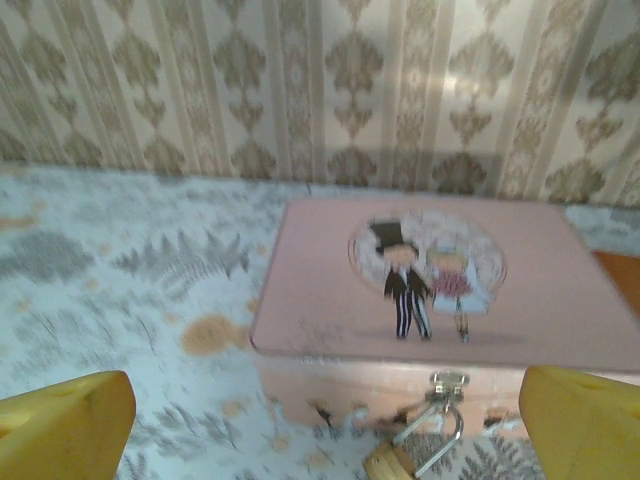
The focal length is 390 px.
**Question:** What's the approach-axis offset to the pink tin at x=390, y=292 from the fingertips? I need it in m. Return JSON.
**Answer:** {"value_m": 0.16}

**Question:** How far across, left or right, is the pink tin from the jaws? I need it in m. Return JSON. Positive means right.
**Answer:** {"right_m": 0.05}

